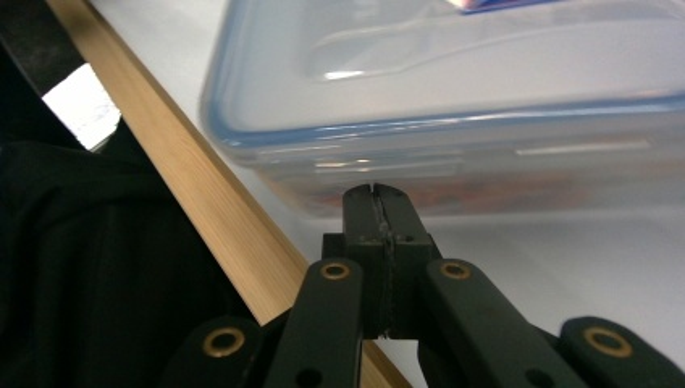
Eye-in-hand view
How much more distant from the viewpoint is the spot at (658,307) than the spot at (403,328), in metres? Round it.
0.04

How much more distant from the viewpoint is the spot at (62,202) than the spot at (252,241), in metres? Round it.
0.05

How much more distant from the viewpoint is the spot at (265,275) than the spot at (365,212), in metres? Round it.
0.06

